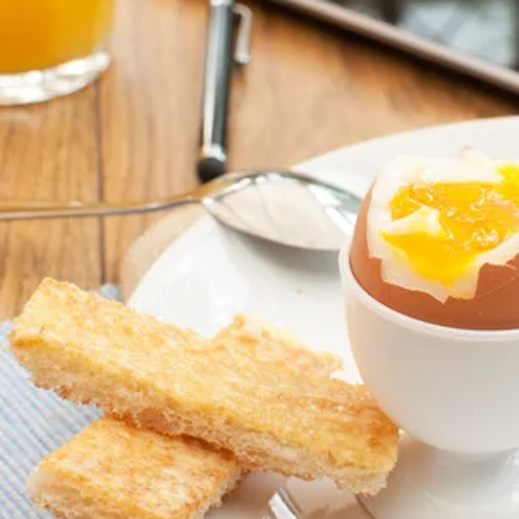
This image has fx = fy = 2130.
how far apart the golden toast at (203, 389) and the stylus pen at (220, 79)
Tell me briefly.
Estimated: 213 mm.
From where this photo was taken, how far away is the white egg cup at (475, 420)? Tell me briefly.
Roughly 405 mm.
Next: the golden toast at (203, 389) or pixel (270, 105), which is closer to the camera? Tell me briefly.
Going with the golden toast at (203, 389).
